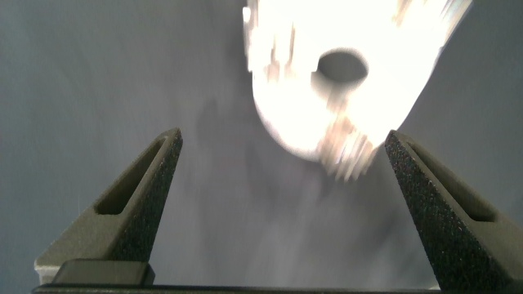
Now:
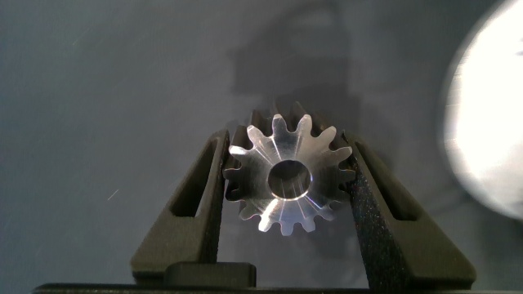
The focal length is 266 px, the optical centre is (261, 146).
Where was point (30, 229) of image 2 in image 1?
[33, 233]
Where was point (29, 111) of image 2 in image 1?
[1, 156]
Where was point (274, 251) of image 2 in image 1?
[199, 207]
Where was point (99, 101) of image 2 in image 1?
[45, 138]
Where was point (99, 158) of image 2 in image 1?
[59, 174]
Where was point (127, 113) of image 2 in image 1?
[66, 141]
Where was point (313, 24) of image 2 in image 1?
[161, 54]
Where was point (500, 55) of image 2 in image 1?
[284, 45]
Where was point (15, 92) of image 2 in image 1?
out of view
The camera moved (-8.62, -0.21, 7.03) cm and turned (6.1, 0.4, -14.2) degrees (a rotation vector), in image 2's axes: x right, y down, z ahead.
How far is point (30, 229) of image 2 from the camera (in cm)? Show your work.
Match in image 1: (33, 233)
Lens distortion: small
Without the rotation = (33, 233) rotated by (-6.1, -0.4, 14.2) degrees = (4, 204)
Parallax in x = 4 - 30 = -26 px
Pixels from centre = 4 - 261 = -257 px
Depth = (focal length · move right - pixels from centre · move ahead) / parallax = (266 · (-8.62) - (-257) · 7.03) / (-26) = (-2292.92 - (-1806.71)) / (-26) = -486.21 / (-26) = 18.7 cm
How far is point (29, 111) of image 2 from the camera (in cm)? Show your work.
Match in image 1: (1, 156)
Lens distortion: small
Without the rotation = (1, 156) rotated by (-6.1, -0.4, 14.2) degrees = (0, 120)
Parallax in x = 0 - 29 = -29 px
Pixels from centre = 0 - 261 = -261 px
Depth = (focal length · move right - pixels from centre · move ahead) / parallax = (266 · (-8.62) - (-261) · 7.03) / (-29) = (-2292.92 - (-1834.83)) / (-29) = -458.09 / (-29) = 15.8 cm
